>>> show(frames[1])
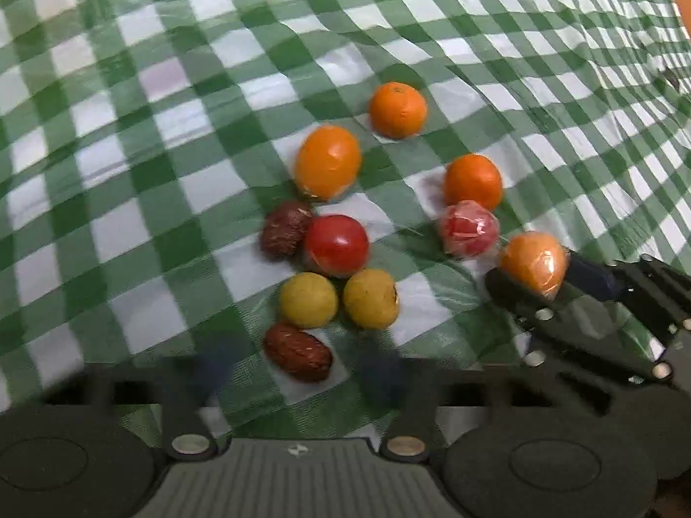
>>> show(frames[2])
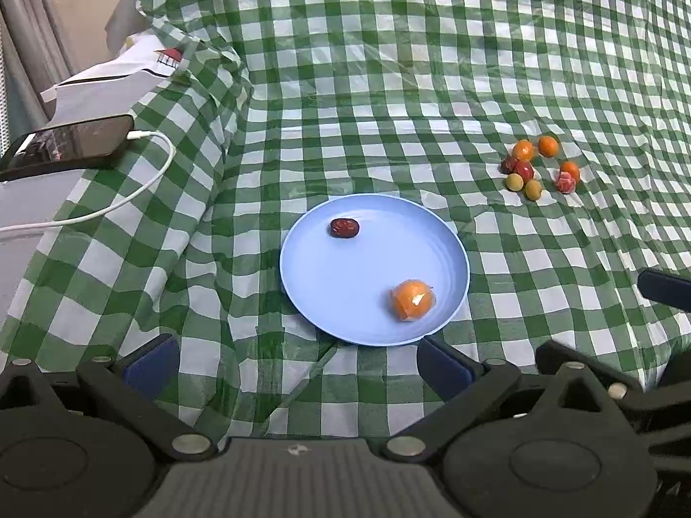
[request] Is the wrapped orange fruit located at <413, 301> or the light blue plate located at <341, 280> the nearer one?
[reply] wrapped orange fruit
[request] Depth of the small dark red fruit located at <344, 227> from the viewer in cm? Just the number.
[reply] 40.6
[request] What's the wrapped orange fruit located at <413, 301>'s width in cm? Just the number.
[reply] 4.1
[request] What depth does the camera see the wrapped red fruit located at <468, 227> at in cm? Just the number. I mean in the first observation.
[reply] 16.8
